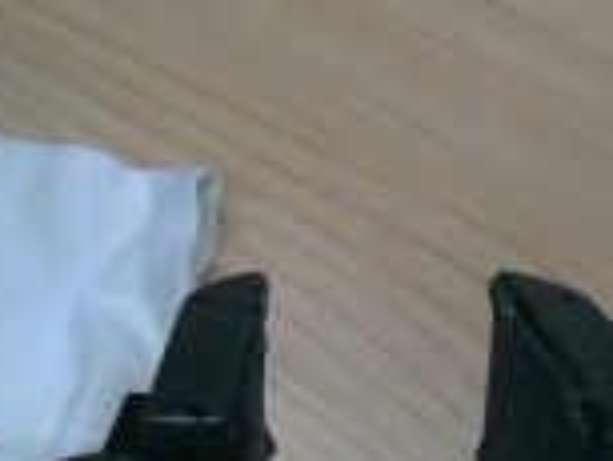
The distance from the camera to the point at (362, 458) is 18.2 cm.
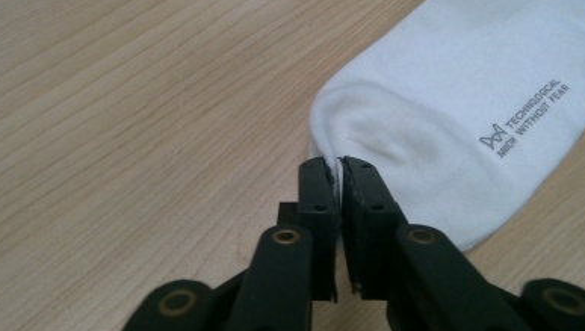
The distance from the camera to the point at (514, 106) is 11.5 cm.
